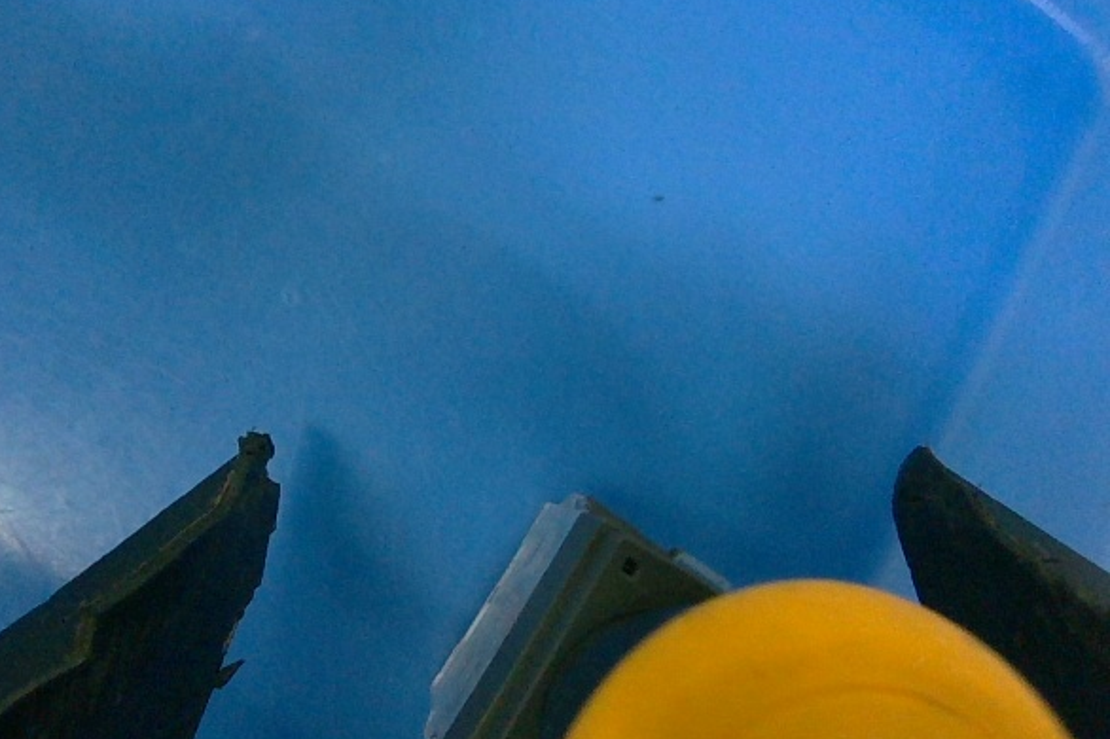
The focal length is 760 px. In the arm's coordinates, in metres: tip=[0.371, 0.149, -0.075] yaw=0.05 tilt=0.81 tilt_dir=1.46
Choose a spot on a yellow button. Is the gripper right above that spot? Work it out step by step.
Yellow button: pixel (807, 669)
Where the gripper would land: (558, 482)
Offset right in the image: about 0.009 m
Offset up in the image: about -0.016 m
Image right, in the arm's axes = (cos(yaw), sin(yaw)) = (cos(0.05), sin(0.05)) = (0.999, 0.050)
Image up, in the arm's axes = (-sin(yaw), cos(yaw)) = (-0.050, 0.999)
Move = offset right * image right + offset up * image up = 0.009 * (0.999, 0.050) + (-0.016) * (-0.050, 0.999) = (0.010, -0.016) m
New position = tip + move = (0.371, 0.149) + (0.010, -0.016) = (0.381, 0.133) m
Length of the move = sqrt(0.010^2 + (-0.016)^2) = 0.019 m
Lined up (within 0.02 m)? 0.019 < 0.02, so yes
